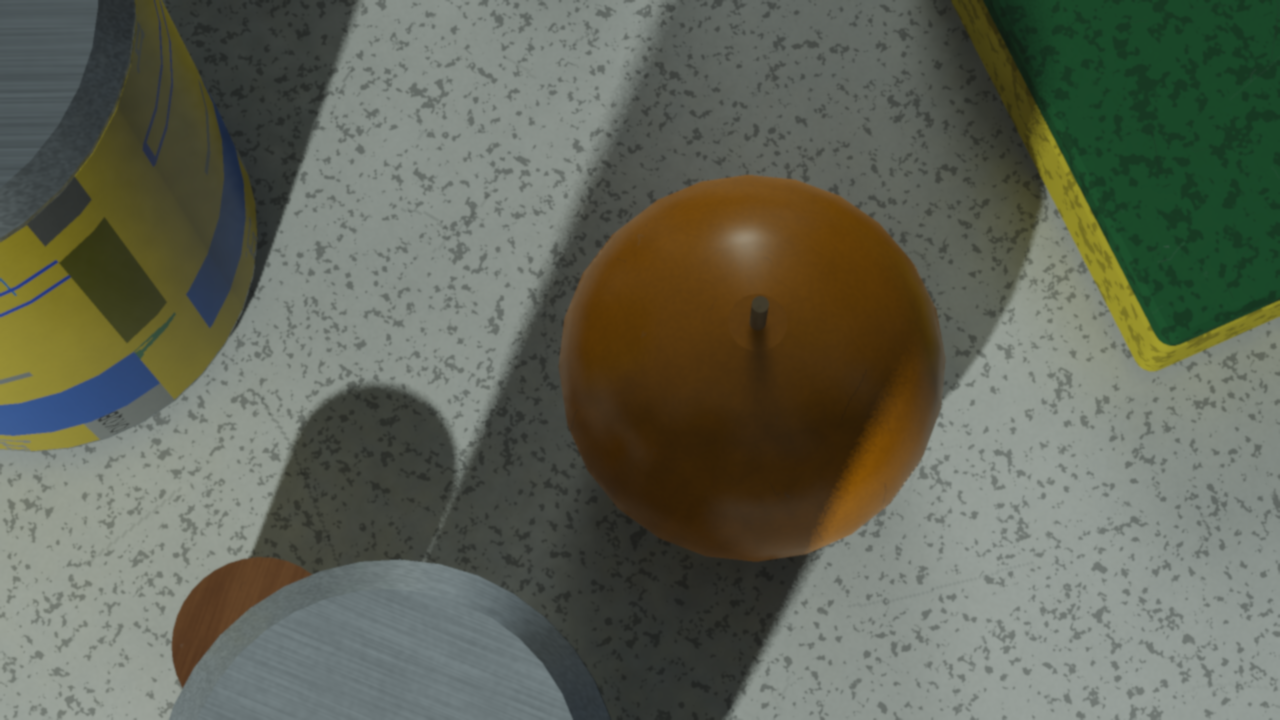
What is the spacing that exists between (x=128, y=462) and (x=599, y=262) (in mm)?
94

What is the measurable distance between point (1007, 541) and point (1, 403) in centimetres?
16.7

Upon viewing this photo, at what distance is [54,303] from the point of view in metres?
0.349

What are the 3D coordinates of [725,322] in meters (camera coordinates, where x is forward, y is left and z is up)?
(0.367, -0.013, 0.006)

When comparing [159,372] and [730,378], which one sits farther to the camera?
[159,372]

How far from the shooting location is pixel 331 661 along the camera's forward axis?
0.278m

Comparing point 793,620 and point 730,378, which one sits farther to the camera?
point 793,620

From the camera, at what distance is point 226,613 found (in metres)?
0.380

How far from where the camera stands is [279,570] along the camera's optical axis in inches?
15.00

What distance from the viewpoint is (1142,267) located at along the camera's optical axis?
40.2cm

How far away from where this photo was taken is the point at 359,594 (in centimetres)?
28.0

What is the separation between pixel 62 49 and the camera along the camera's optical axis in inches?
12.67

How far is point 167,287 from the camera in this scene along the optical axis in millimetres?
379

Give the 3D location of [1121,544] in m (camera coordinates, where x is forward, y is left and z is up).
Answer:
(0.416, -0.081, -0.031)

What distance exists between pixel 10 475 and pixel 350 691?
0.163 metres

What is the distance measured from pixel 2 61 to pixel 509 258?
12.5cm

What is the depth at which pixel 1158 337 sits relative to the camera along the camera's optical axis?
0.404 m

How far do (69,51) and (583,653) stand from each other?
0.469 feet

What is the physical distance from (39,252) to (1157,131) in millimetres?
185

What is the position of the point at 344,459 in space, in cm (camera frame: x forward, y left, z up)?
(42.1, 5.1, -1.7)

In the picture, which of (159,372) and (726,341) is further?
(159,372)
